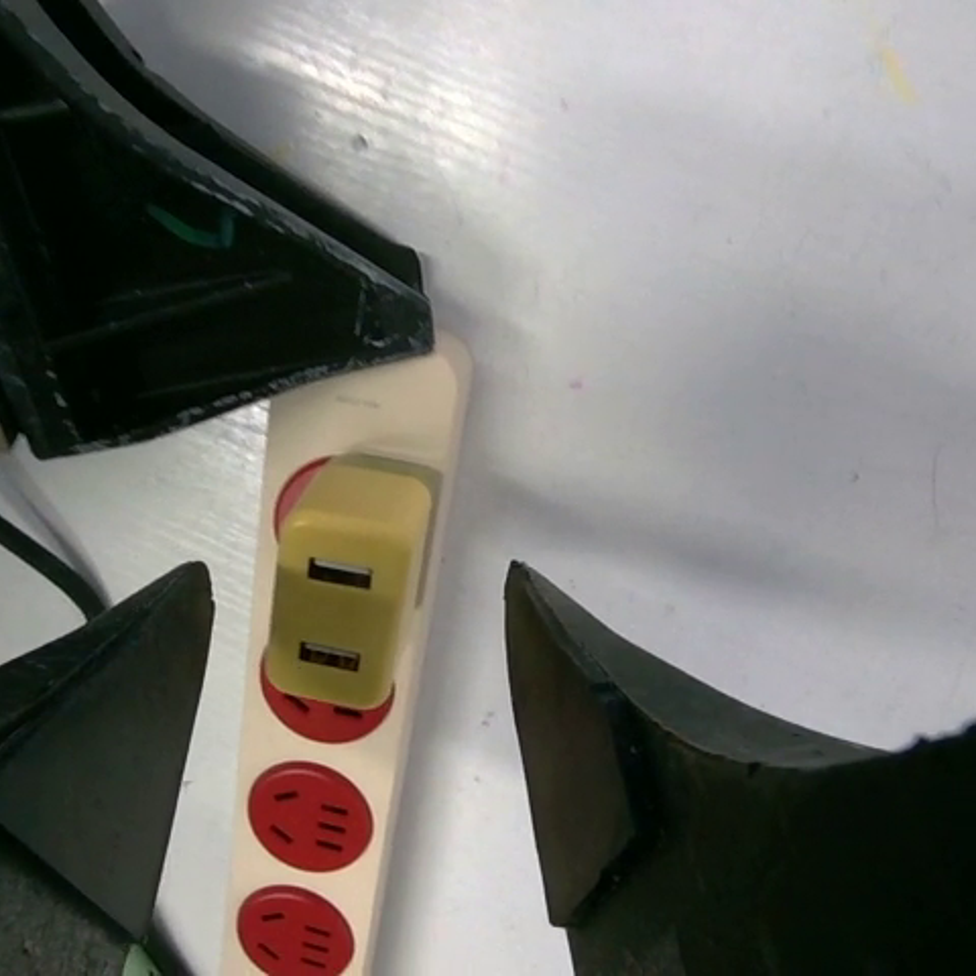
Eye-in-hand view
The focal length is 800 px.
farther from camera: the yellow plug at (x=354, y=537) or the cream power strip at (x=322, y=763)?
The cream power strip.
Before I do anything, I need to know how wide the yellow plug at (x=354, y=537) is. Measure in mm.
30 mm.
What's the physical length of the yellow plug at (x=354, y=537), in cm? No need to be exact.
6 cm.
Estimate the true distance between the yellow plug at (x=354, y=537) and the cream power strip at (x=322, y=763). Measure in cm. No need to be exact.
9 cm.
